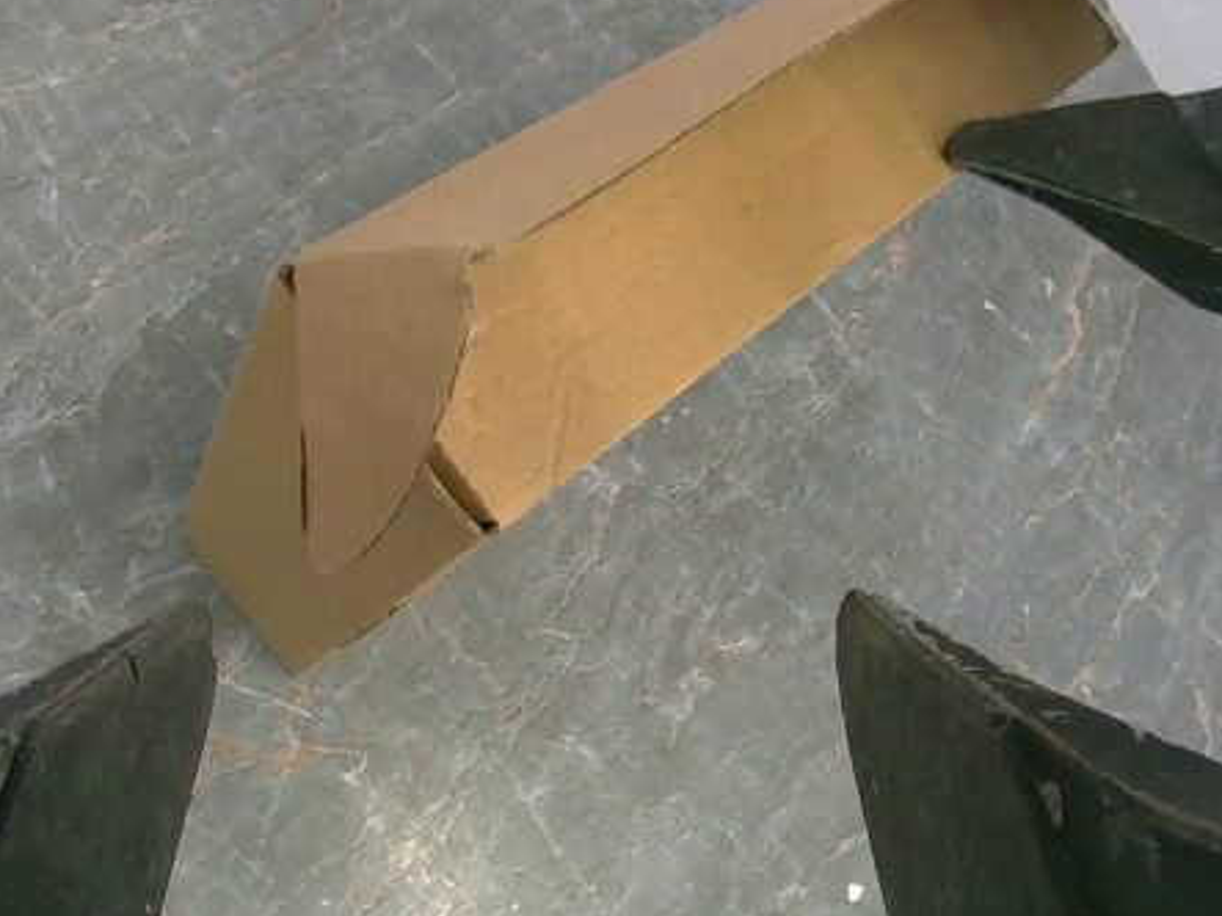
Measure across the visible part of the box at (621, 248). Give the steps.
Real span: about 6.0 cm
Edge pixels: (530, 127), (711, 367)
Span in pixels = sqrt((711 - 530)^2 + (367 - 127)^2) = 301 px
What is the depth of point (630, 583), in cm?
40.6
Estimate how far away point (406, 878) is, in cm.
34.4
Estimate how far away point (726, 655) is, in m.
0.413
